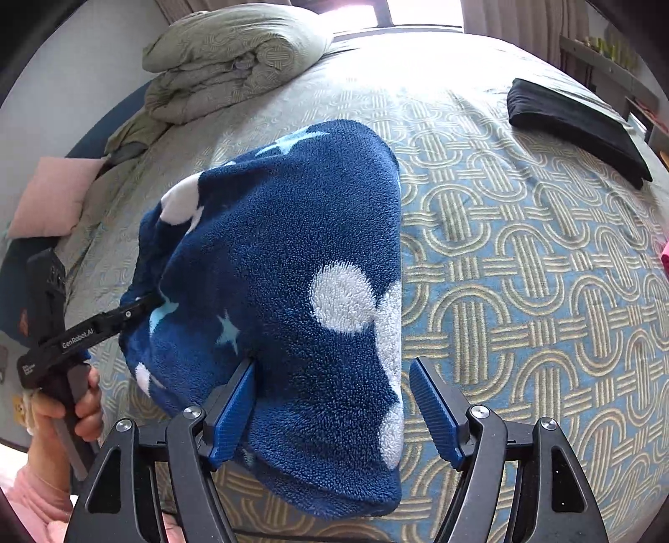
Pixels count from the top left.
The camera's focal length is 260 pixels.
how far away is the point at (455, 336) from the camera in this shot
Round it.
Roughly 17 cm
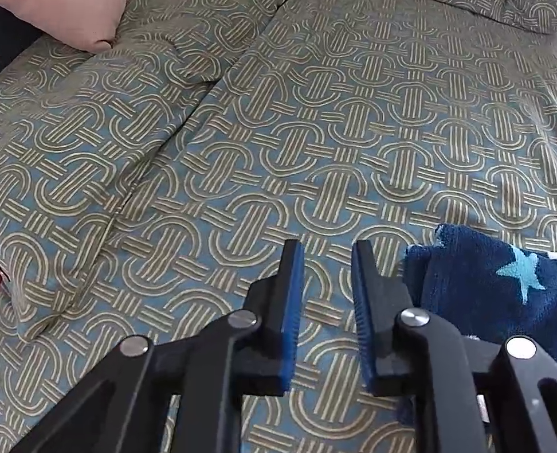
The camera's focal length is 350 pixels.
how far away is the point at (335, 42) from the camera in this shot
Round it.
Roughly 49 cm
